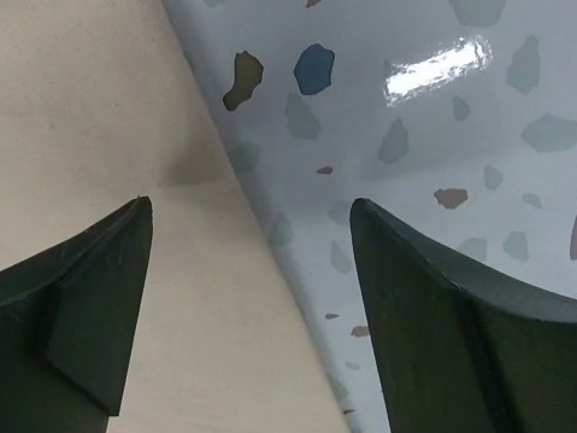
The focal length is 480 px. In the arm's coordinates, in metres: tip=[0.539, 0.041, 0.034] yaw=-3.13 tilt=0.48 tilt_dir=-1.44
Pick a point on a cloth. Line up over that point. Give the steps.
Cloth: at (30, 98)
Where the gripper would land: (254, 187)
Gap right in the image ≈ -0.072 m
Gap up in the image ≈ 0.032 m
Image right, in the arm's axes = (cos(yaw), sin(yaw)) = (cos(-3.13), sin(-3.13)) = (-1.000, -0.012)
Image up, in the arm's axes = (-sin(yaw), cos(yaw)) = (0.012, -1.000)
Move = gap right * image right + gap up * image up = -0.072 * (-1.000, -0.012) + 0.032 * (0.012, -1.000) = (0.072, -0.031) m
Target = tip + move = (0.539, 0.041) + (0.072, -0.031) = (0.611, 0.010) m
Distance to move = sqrt(0.072^2 + (-0.031)^2) = 0.078 m
Lined up already (within 0.02 m)? 0.078 >= 0.02, so no
